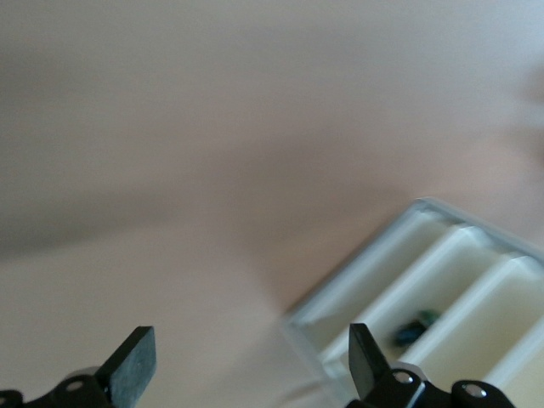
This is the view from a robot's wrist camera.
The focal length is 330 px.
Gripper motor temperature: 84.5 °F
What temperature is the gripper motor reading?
The gripper motor reads 84.5 °F.
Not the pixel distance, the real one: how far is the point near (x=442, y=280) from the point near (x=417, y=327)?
About 7.6 centimeters
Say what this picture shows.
It shows a robot gripper's two fingers over a pale surface, next to a light-coloured divided tray holding a small dark item.
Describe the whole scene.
A pale, smooth surface with soft shadows and reflections fills most of the blurry view. At the lower right is a whitish tray split into long compartments, with a small dark object lying in one of them. Two black gripper fingers with grey pads reach in from the bottom edge.
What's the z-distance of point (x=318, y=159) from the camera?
About 36.9 centimeters
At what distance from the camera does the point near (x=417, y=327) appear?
About 47.1 centimeters
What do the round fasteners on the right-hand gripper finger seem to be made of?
Shiny metal
